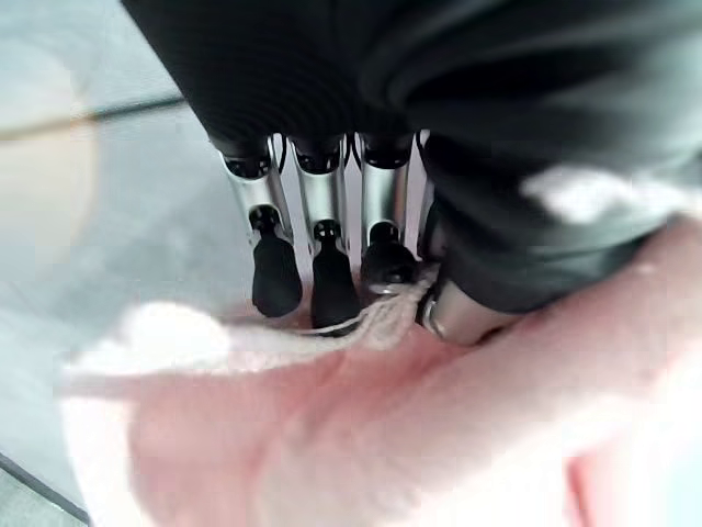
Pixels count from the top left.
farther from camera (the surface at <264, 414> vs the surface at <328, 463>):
the surface at <264, 414>
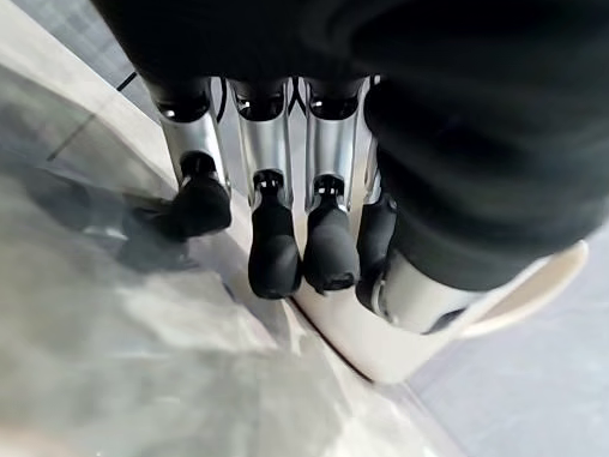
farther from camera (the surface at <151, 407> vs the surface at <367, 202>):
the surface at <367, 202>
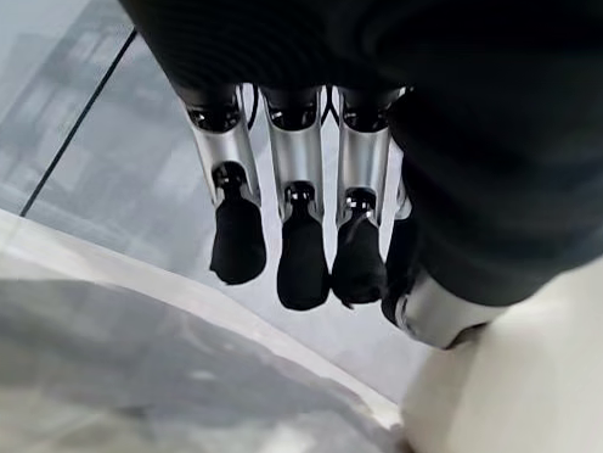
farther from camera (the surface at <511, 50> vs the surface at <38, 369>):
the surface at <38, 369>
